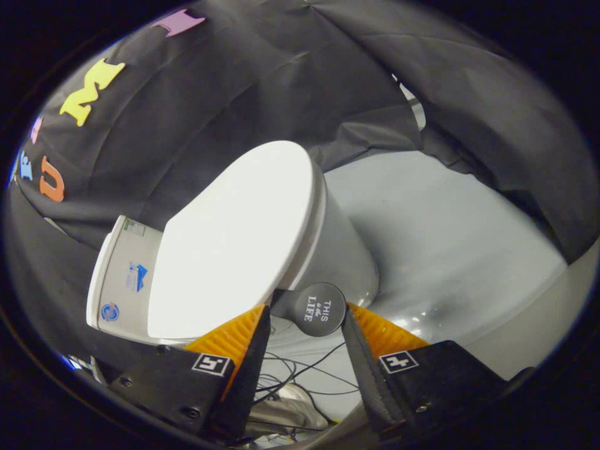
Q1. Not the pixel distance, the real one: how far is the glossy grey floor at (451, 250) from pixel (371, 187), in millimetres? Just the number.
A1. 418

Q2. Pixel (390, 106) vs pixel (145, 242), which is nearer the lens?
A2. pixel (145, 242)

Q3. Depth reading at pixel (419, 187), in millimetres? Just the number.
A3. 612

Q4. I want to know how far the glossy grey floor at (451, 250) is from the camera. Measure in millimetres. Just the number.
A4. 428

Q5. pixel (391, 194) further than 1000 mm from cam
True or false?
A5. False

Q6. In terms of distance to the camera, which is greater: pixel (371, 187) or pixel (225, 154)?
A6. pixel (225, 154)

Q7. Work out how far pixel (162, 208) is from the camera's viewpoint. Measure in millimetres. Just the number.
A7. 967

